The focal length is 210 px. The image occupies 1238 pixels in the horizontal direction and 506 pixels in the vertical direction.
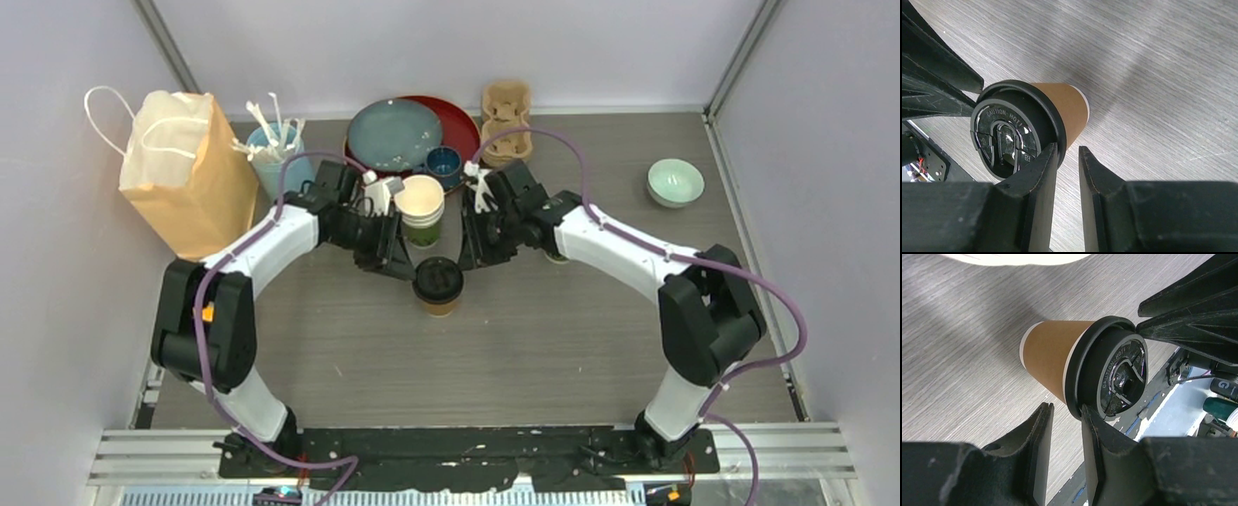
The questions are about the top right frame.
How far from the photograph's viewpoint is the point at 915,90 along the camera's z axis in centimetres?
13.9

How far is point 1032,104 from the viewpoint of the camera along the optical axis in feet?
0.486

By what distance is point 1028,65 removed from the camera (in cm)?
25.7

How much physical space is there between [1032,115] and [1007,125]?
0.023m

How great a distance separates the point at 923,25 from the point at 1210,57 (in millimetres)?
223

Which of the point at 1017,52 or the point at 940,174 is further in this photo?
the point at 940,174

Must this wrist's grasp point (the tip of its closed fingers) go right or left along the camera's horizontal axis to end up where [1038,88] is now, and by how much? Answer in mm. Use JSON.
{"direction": "left", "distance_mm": 22}

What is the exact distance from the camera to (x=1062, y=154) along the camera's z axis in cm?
15.8

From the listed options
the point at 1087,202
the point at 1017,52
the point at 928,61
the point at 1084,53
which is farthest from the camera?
the point at 1017,52

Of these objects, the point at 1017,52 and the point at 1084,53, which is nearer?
the point at 1084,53

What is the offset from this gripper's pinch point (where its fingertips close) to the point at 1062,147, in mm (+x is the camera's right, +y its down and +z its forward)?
(-3, -1, 6)

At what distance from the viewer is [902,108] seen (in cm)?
15.0

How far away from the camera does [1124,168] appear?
238 millimetres

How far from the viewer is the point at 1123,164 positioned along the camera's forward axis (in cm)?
23.7

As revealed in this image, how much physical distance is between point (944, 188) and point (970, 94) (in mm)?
321

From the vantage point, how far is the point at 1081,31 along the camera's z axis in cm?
21.5

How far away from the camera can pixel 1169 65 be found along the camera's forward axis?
0.616 feet

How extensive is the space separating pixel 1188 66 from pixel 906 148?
0.485m

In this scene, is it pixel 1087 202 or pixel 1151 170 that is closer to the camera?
pixel 1087 202

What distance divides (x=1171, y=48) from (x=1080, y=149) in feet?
0.429

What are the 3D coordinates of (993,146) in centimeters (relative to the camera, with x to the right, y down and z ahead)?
(-6.3, 1.7, 16.6)

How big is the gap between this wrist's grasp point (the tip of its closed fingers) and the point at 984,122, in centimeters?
7.0

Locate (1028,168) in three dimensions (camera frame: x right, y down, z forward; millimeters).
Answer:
(-20, 20, 96)

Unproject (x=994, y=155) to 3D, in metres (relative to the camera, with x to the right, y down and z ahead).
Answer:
(-0.063, 0.024, 0.168)

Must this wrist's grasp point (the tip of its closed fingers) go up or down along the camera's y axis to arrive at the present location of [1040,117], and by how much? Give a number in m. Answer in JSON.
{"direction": "up", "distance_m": 0.024}

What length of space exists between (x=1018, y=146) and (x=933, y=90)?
0.070 meters

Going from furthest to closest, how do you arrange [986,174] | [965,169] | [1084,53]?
[965,169]
[986,174]
[1084,53]
